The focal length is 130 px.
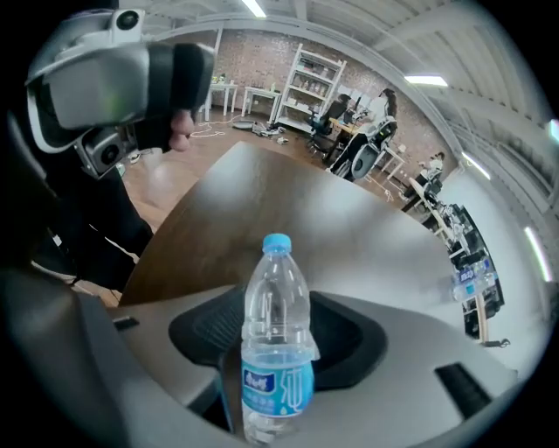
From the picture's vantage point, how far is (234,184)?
0.880ft

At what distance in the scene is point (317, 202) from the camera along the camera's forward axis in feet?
0.99

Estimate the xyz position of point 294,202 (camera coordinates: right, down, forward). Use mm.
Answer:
(32, -44, 282)

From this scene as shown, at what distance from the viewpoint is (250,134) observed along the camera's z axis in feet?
7.45

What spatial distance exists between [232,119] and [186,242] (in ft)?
11.65

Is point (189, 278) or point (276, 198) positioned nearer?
point (189, 278)

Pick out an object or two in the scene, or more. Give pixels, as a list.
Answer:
- clear plastic bottle (272,301)

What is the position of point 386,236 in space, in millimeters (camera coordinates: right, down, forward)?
(296, 38, 306)

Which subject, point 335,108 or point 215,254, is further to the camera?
point 335,108

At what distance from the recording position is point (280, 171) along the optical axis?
33.3 cm

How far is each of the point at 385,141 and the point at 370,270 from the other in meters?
1.97

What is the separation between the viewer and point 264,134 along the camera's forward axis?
7.780 ft

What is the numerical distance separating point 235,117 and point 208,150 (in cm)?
178.7

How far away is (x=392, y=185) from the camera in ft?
10.31

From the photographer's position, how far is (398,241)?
0.31 meters

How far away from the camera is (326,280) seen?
7.80 inches

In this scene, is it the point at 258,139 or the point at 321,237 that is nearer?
the point at 321,237

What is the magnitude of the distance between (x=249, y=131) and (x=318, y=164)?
5.066 ft
